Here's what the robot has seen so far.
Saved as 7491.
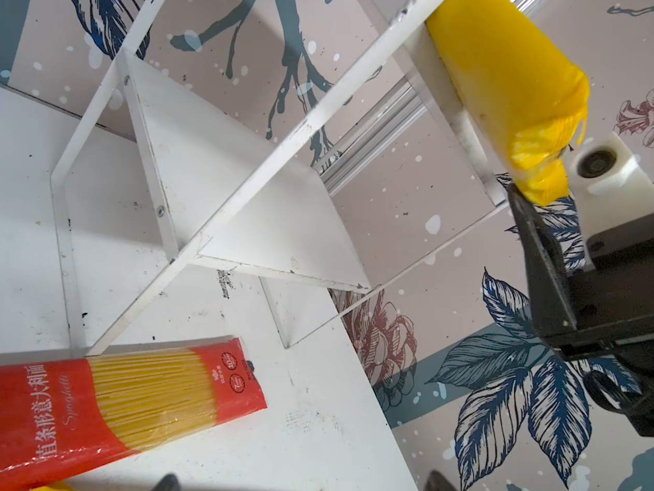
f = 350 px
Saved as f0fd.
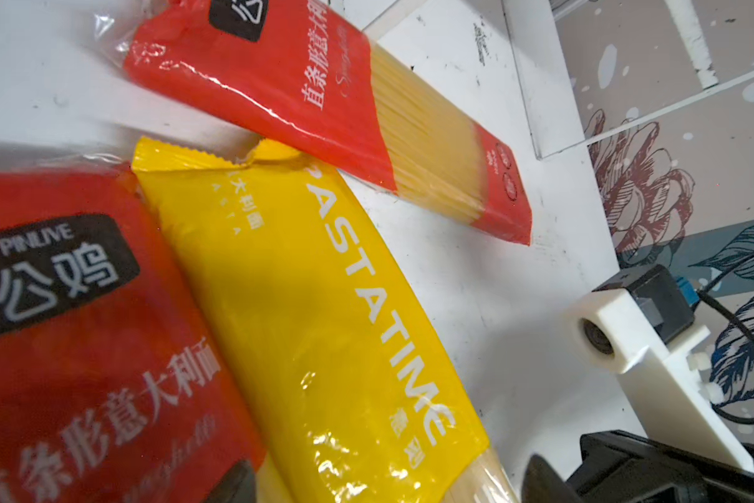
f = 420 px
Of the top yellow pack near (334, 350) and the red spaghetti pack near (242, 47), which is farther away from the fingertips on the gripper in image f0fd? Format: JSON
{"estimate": "red spaghetti pack"}
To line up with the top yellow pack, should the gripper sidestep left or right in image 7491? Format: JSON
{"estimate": "right"}
